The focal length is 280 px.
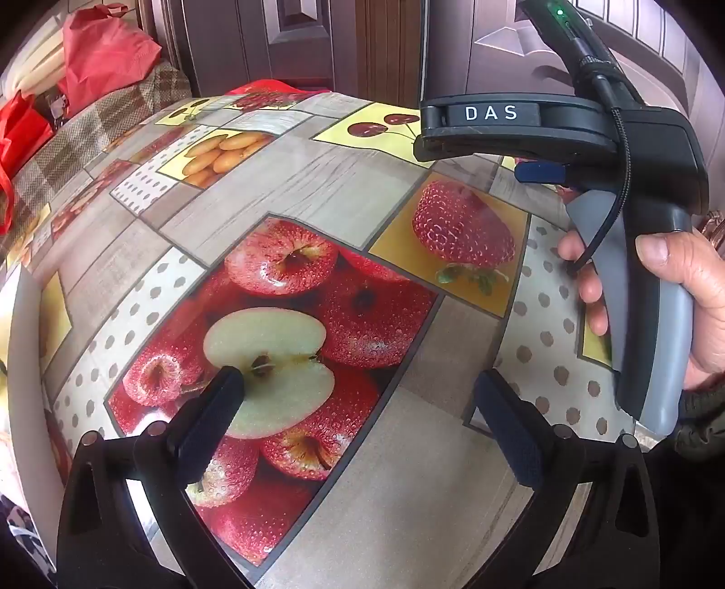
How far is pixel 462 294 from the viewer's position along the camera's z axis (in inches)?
5.69

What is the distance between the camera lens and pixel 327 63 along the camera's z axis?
495 mm

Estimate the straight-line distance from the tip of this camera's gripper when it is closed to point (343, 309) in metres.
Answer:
0.031

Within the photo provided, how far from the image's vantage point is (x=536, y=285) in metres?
0.144

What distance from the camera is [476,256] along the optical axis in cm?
15.9

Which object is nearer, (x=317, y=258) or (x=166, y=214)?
(x=317, y=258)

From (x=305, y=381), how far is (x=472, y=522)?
0.100 metres

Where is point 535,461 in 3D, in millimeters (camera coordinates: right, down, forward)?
(49, 46, 56)

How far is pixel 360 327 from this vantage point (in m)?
0.136

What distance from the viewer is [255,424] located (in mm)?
110

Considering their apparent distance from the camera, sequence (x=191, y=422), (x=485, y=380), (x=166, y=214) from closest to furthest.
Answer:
(x=191, y=422), (x=485, y=380), (x=166, y=214)

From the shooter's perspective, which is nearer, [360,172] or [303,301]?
[303,301]

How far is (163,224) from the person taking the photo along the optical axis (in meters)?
0.190

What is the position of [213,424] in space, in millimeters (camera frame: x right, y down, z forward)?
(-50, 44, 79)

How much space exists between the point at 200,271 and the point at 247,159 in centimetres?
14.0

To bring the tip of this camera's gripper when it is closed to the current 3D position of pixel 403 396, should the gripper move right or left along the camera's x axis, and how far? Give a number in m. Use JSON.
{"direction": "right", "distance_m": 0.020}

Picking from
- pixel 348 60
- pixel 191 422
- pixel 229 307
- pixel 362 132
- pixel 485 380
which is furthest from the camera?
pixel 348 60

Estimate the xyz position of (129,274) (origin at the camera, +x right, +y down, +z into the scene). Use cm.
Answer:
(-17.7, -1.7, 16.1)

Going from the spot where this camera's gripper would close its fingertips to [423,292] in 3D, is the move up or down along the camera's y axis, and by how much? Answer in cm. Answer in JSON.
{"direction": "up", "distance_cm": 3.7}

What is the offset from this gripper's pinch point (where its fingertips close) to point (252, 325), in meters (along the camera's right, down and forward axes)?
(-0.055, -0.020, 0.006)

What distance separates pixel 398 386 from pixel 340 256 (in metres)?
0.081

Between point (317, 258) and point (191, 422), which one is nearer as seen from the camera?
point (191, 422)

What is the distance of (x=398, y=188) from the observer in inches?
7.69

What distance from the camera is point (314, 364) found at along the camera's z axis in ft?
0.412

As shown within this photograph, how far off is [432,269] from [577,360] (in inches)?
4.01

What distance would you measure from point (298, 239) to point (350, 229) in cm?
3.3

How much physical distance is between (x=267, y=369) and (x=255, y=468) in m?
0.047
